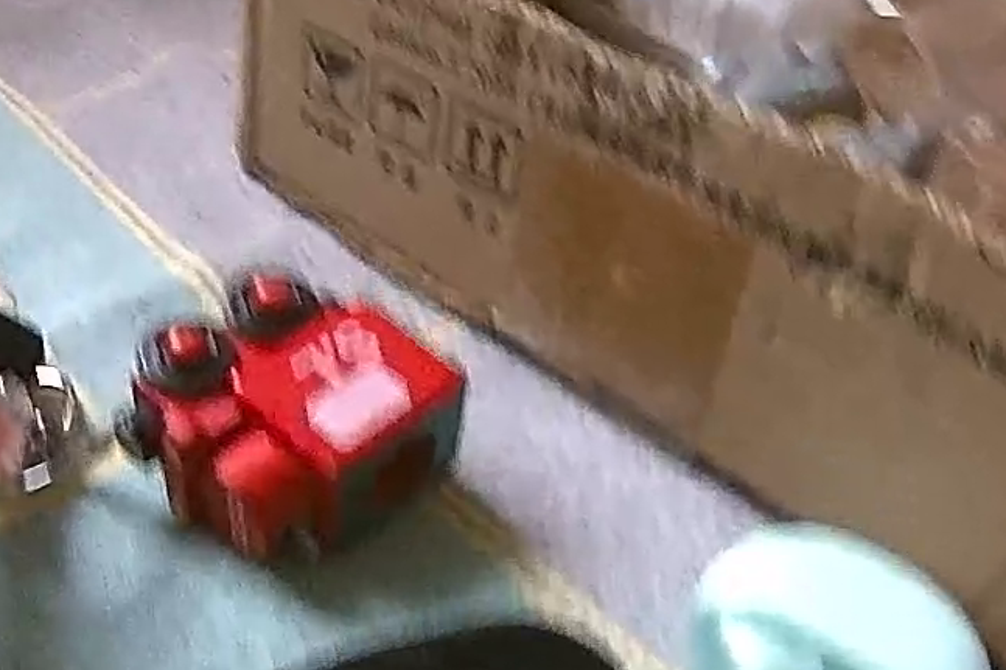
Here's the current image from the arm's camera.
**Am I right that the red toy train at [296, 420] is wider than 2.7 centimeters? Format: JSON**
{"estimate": true}

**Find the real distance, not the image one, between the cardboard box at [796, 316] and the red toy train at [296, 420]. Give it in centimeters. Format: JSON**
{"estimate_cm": 9.3}

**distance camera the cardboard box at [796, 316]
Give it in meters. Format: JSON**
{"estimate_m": 0.206}

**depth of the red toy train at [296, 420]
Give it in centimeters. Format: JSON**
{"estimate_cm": 20.4}

